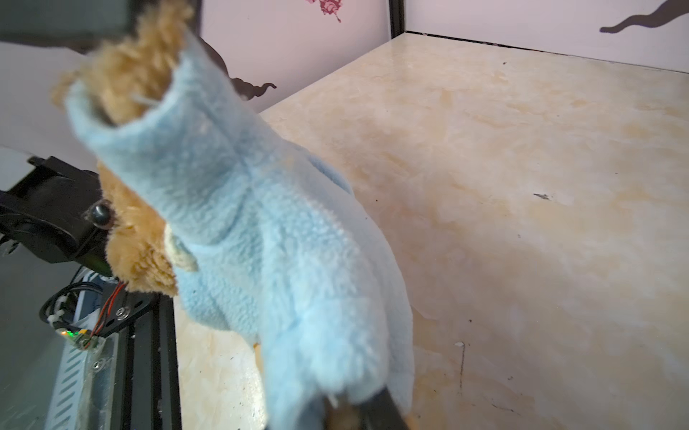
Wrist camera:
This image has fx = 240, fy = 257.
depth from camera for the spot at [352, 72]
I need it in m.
0.594 m

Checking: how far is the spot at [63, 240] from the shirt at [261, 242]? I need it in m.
0.329 m

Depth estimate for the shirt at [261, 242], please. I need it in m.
0.059 m

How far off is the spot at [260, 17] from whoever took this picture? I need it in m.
0.549 m

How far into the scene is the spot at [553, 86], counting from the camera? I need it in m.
0.372 m

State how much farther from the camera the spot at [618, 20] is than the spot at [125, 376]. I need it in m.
0.120 m

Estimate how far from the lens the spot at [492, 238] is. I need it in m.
0.247 m

